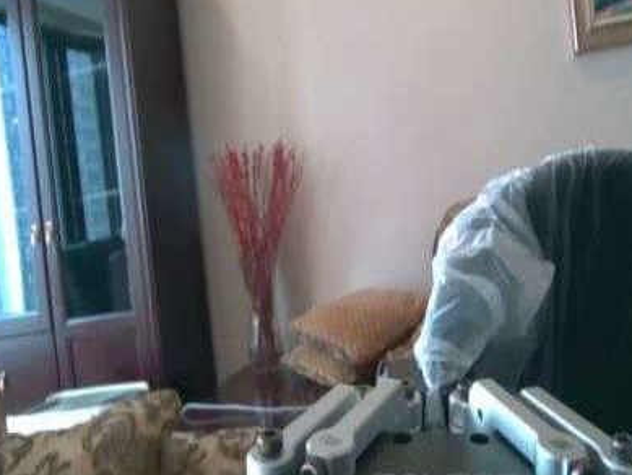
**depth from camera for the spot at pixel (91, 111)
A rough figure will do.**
233 cm

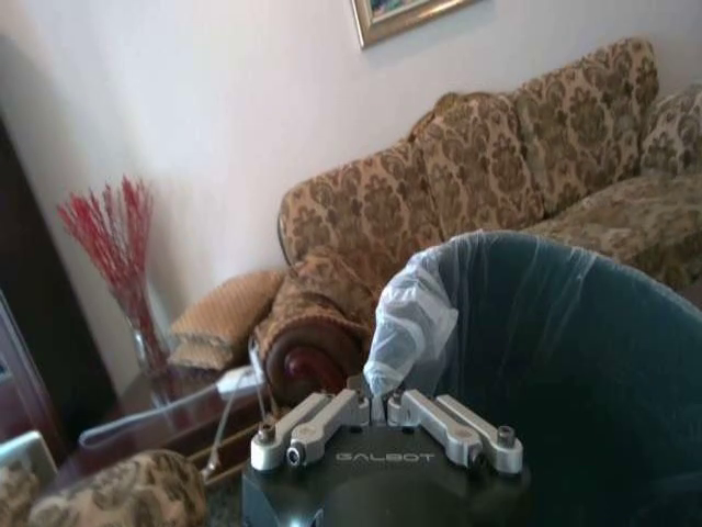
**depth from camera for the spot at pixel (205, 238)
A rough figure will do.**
194 cm

